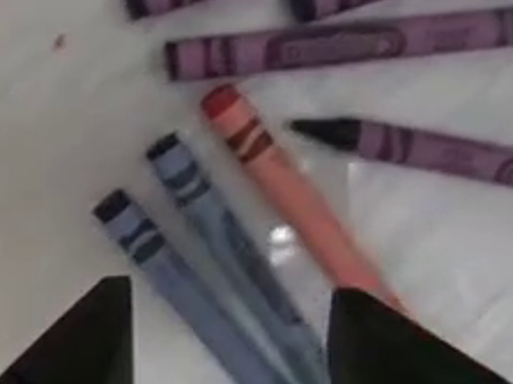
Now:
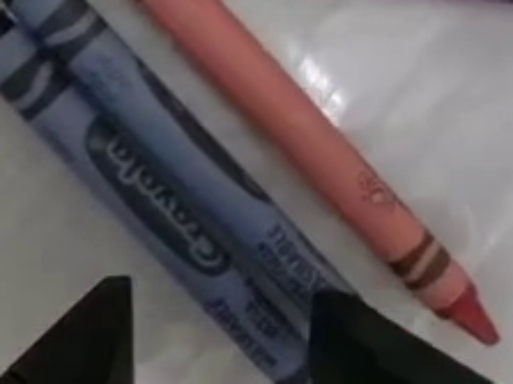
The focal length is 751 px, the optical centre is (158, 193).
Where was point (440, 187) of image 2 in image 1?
[437, 307]
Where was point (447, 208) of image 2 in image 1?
[442, 320]
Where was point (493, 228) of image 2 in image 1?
[473, 340]
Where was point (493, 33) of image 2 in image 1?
[485, 200]
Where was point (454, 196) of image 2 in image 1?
[447, 314]
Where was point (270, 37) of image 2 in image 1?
[330, 194]
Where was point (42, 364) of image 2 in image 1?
on the gripper
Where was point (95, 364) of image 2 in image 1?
on the gripper
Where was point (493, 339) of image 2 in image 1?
out of view
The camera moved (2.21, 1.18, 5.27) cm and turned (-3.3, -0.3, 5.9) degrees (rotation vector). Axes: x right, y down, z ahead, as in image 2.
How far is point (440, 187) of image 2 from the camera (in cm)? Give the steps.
Match in image 1: (437, 307)
Lens distortion: small
With the camera's turn undone = (437, 307) rotated by (3.3, 0.3, -5.9) degrees = (448, 234)
Parallax in y = 234 - 187 = 47 px
Pixels from centre = 234 - 193 = 41 px
Depth = (focal length · move down - pixels from centre · move ahead) / parallax = (751 · 1.18 - 41 · 5.27) / 47 = (886.18 - 216.07) / 47 = 670.11 / 47 = 14.3 cm
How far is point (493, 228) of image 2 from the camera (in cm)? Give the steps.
Match in image 1: (473, 340)
Lens distortion: small
With the camera's turn undone = (473, 340) rotated by (3.3, 0.3, -5.9) degrees = (486, 263)
Parallax in y = 263 - 228 = 35 px
Pixels from centre = 263 - 193 = 70 px
Depth = (focal length · move down - pixels from centre · move ahead) / parallax = (751 · 1.18 - 70 · 5.27) / 35 = (886.18 - 368.9) / 35 = 517.28 / 35 = 14.8 cm
